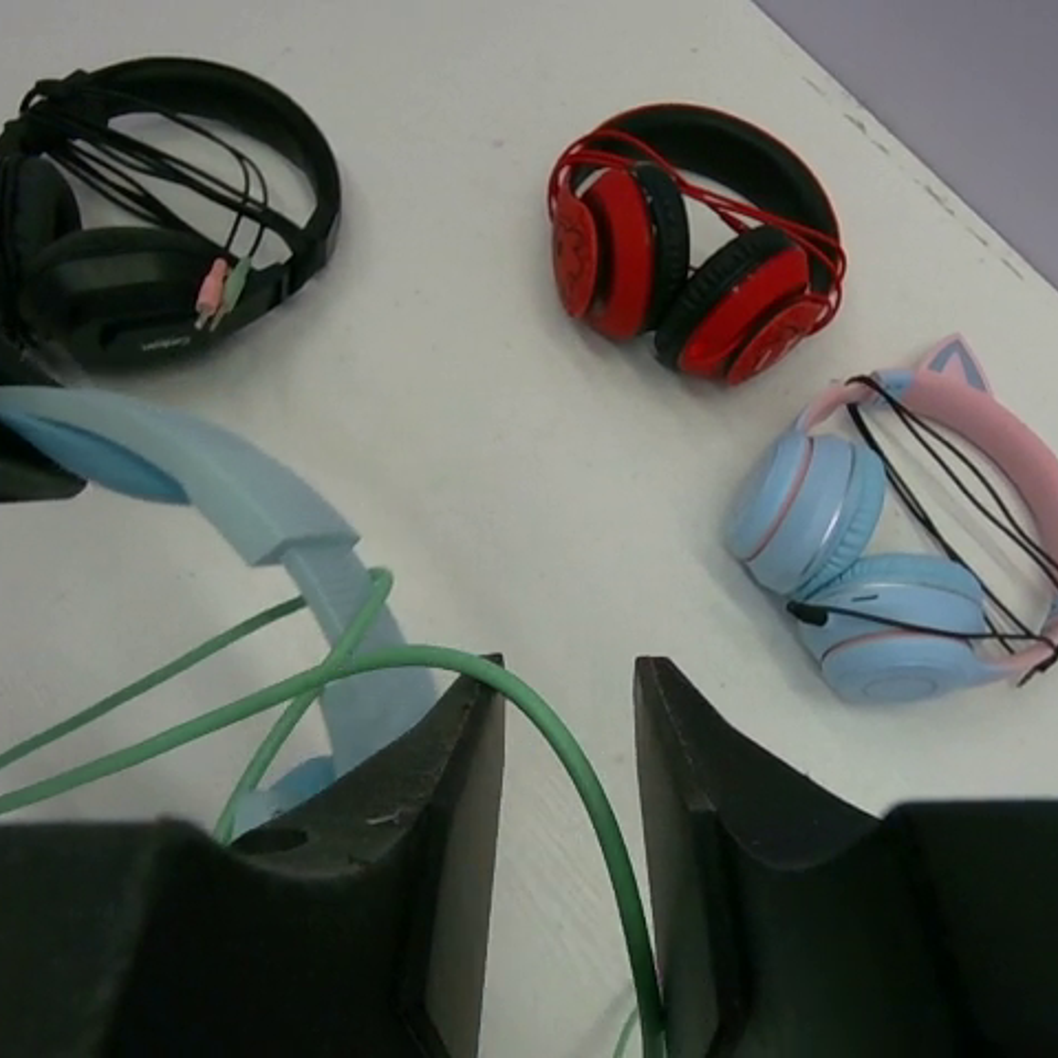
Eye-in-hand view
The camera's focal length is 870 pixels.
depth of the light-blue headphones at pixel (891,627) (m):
0.378
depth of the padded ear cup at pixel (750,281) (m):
0.420
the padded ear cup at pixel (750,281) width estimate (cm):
4.3
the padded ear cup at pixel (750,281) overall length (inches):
3.4
